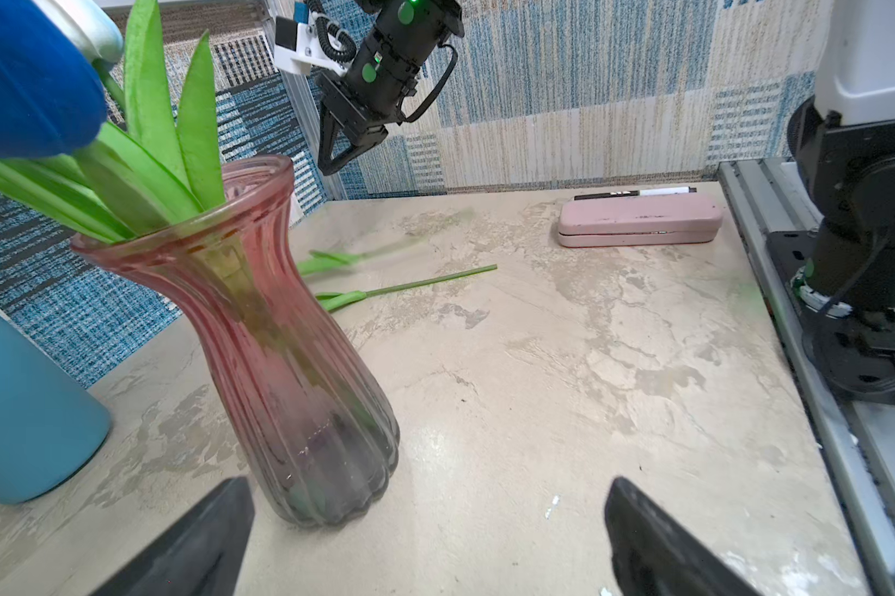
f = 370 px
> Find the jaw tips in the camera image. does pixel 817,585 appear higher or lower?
lower
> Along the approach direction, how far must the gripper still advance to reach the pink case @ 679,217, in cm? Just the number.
33.0
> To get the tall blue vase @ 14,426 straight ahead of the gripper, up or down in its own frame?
down
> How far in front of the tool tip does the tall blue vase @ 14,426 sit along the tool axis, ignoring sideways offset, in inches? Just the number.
6.9
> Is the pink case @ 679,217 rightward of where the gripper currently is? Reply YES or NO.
YES
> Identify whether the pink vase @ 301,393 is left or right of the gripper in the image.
left
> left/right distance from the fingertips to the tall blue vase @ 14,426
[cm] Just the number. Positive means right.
-35.1
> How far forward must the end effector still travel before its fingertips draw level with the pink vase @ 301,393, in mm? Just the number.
101
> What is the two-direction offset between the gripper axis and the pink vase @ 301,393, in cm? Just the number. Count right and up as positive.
[-6.8, -5.5]
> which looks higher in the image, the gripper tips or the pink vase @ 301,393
the pink vase @ 301,393
